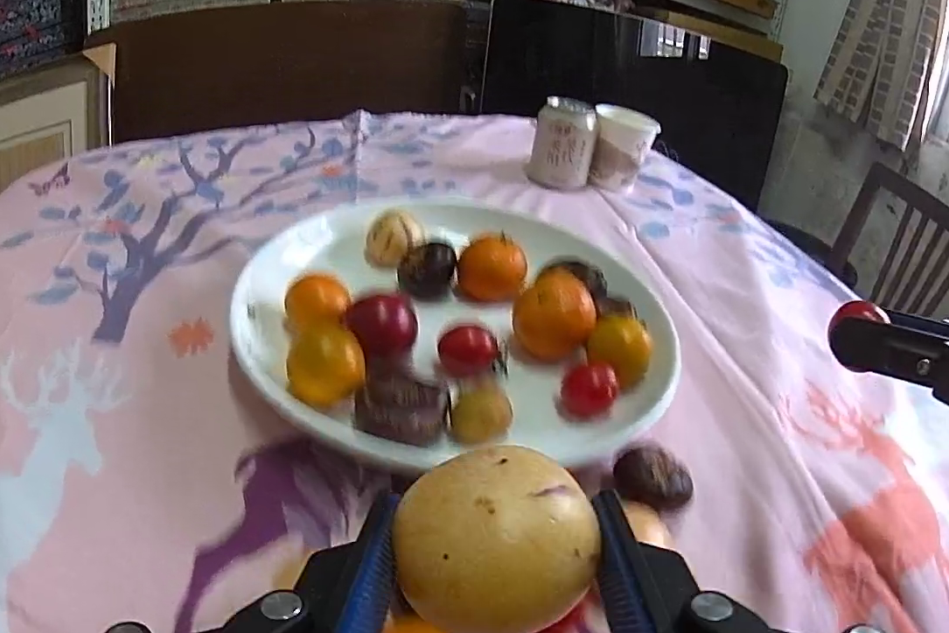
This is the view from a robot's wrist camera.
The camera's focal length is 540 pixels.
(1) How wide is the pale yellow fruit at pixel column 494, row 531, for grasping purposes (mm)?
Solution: Something like 41 mm.
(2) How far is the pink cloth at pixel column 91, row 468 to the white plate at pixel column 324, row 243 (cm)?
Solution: It's about 21.2 cm.
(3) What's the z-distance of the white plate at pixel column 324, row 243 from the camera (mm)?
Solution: Depth: 348 mm.
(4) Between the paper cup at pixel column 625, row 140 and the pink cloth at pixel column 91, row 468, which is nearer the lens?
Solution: The pink cloth, it seems.
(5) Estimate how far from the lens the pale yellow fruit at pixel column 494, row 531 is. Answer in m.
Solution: Somewhere near 0.094 m.
